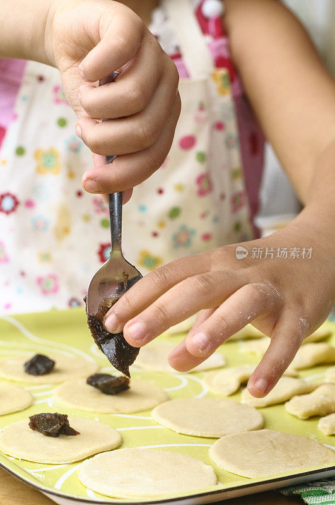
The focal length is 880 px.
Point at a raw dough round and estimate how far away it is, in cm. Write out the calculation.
Pixel: (144, 473)
Opposite edges: (77, 472), (215, 475)
Size in the image = √((215 − 77)² + (475 − 472)²) = 138 px
Real size ≈ 6.5 cm
Distance from the camera = focal length × real size / size in the image = 880 × 6.5 / 138 = 41.4 cm
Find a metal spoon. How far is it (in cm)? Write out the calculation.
Pixel: (111, 286)
Opposite edges: (111, 362), (116, 72)
Size in the image = √((116 − 111)² + (362 − 72)²) = 290 px
Real size ≈ 14.5 cm
Distance from the camera = focal length × real size / size in the image = 880 × 14.5 / 290 = 44.0 cm
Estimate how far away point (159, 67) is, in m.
0.395
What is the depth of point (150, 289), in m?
0.401
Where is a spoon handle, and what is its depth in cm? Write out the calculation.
Pixel: (114, 197)
Opposite edges: (109, 76), (117, 250)
Size in the image = √((117 − 109)² + (250 − 76)²) = 174 px
Real size ≈ 8.2 cm
Distance from the camera = focal length × real size / size in the image = 880 × 8.2 / 174 = 41.5 cm
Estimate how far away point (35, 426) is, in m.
0.456
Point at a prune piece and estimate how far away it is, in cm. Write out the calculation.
Pixel: (111, 341)
Opposite edges: (99, 305), (129, 377)
Size in the image = √((129 − 99)² + (377 − 305)²) = 78 px
Real size ≈ 3.8 cm
Distance from the camera = focal length × real size / size in the image = 880 × 3.8 / 78 = 42.9 cm
